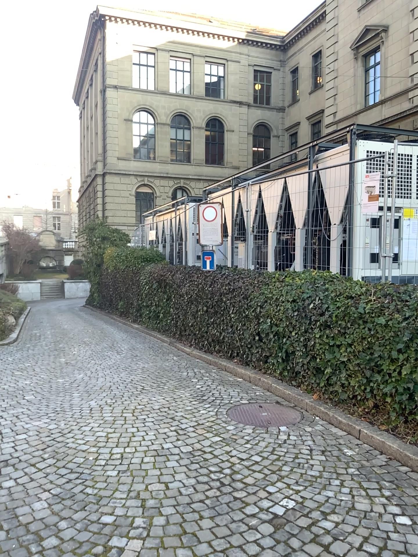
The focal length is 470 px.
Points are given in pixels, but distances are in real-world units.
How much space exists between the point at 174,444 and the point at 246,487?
34.5 inches

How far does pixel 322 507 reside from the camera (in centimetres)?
287

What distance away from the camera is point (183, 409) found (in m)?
4.63

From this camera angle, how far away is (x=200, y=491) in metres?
3.06

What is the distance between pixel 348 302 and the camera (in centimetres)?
455

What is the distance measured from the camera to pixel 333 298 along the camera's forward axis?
4.78 meters

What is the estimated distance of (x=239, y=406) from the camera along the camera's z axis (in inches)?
185

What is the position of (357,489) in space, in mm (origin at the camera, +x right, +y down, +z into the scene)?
(973, 1420, 3051)

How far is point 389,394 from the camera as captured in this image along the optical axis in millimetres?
3922

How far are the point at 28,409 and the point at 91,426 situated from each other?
2.61 feet

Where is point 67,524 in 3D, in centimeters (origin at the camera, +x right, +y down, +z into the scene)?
(-81, 146, 270)

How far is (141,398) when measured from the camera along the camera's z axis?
16.2 feet

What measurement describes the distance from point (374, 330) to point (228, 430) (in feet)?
5.16

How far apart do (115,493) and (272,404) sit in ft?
7.07

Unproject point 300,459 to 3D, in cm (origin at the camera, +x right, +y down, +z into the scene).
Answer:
(69, 140, 350)

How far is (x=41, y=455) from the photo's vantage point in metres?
3.59
